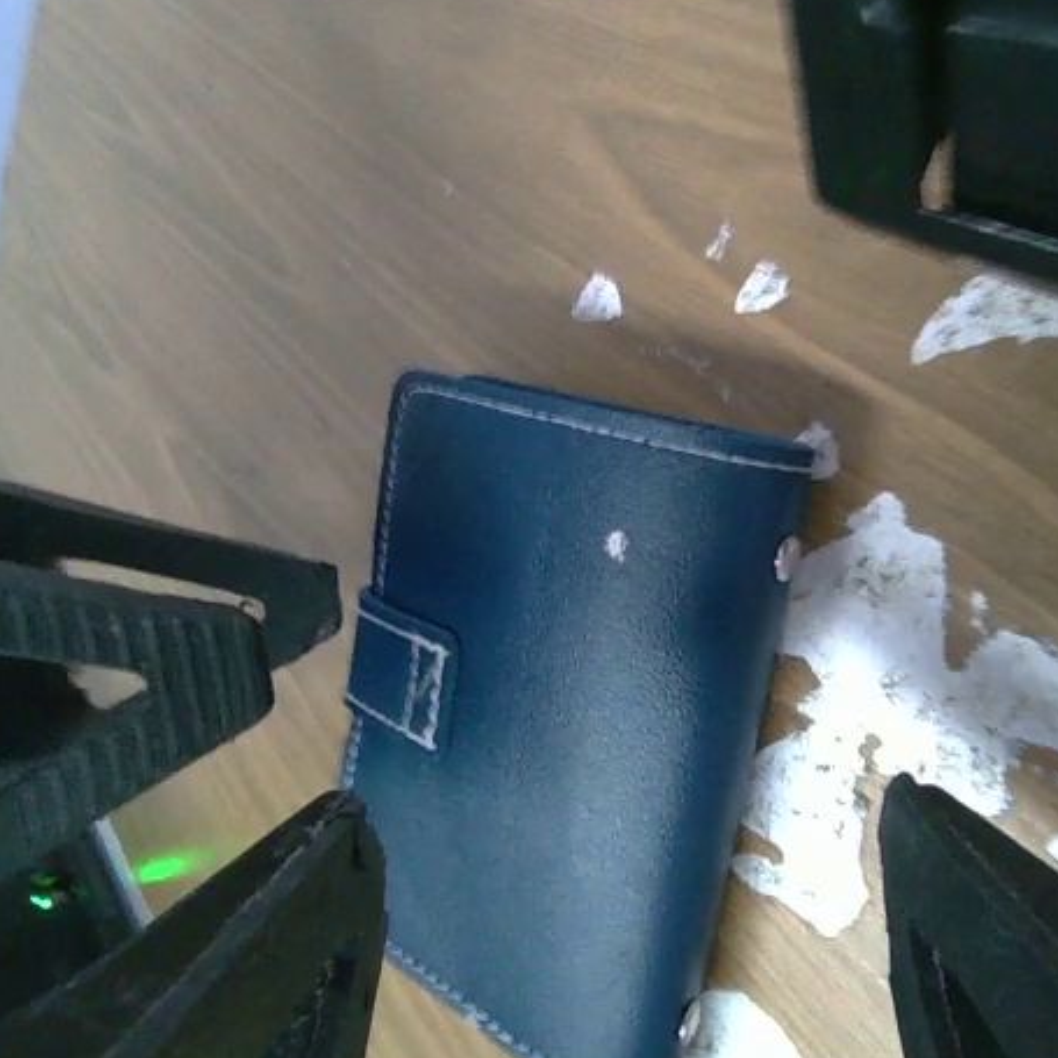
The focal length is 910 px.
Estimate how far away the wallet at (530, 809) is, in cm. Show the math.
Real size ≈ 10.2 cm
Endpoints: (488, 1032), (607, 406)
Size in the image = √((607 − 488)² + (1032 − 406)²) = 637 px
Depth = focal length × real size ÷ size in the image = 910 × 10.2 ÷ 637 = 14.6 cm
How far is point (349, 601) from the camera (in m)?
0.212
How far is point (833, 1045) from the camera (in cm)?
13.1
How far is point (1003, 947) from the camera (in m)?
0.067
